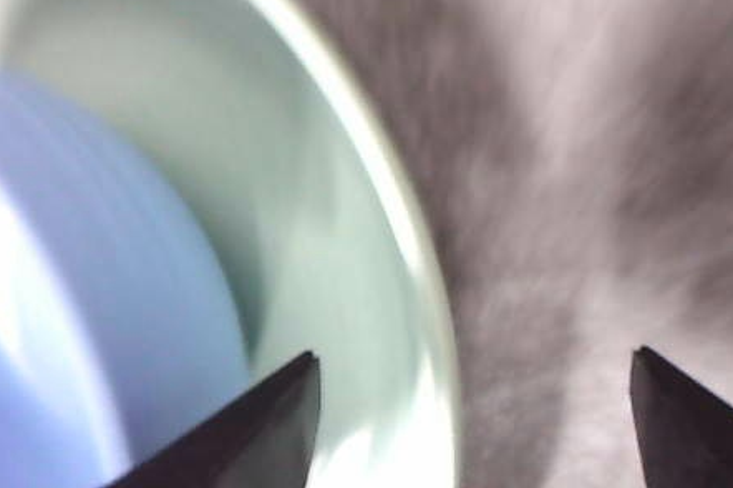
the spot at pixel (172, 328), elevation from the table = 4.0 centimeters
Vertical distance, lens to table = 12.7 centimeters
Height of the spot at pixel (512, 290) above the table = 0.0 centimeters
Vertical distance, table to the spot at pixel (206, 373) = 3.6 centimeters
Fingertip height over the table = 2.2 centimeters
